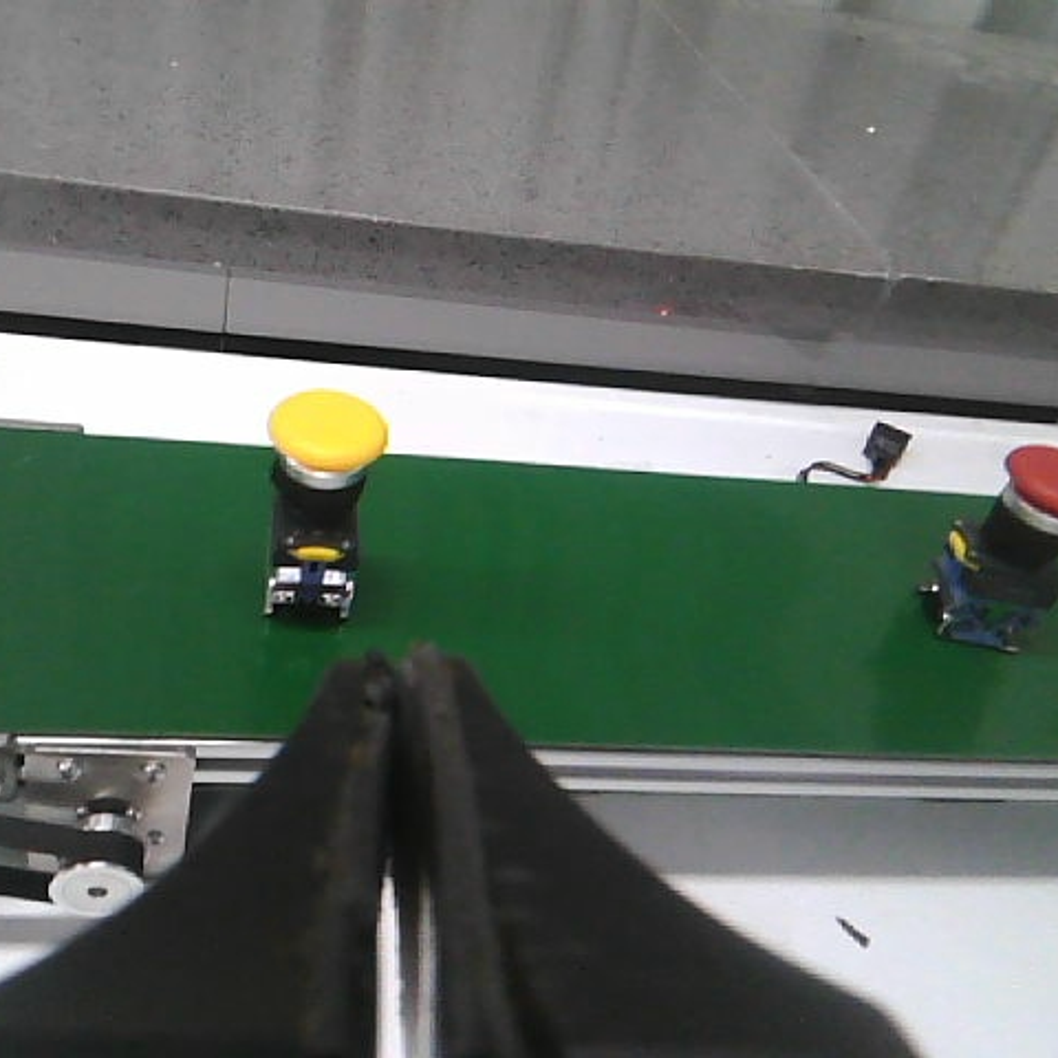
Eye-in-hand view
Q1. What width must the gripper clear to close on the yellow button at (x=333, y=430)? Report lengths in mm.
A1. 37 mm.

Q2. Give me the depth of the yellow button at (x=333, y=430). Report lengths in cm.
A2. 34.5 cm.

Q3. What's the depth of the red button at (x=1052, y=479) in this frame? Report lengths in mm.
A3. 391 mm.

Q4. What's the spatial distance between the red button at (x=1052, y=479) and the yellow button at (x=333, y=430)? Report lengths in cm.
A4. 26.0 cm.

